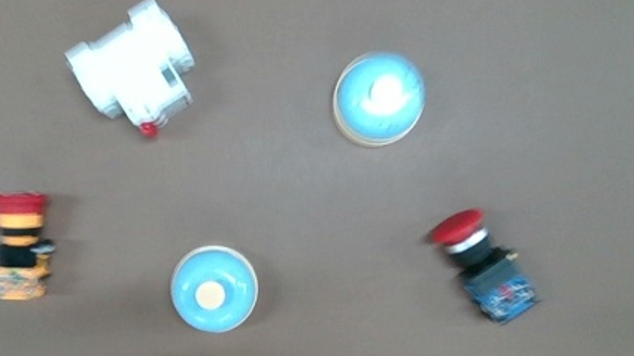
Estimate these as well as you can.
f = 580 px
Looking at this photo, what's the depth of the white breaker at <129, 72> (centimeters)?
approx. 39.9 centimeters

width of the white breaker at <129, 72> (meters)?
approx. 0.077 meters

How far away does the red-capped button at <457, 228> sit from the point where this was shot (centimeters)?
approx. 39.8 centimeters

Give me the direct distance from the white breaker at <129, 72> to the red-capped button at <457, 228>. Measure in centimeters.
approx. 25.1 centimeters

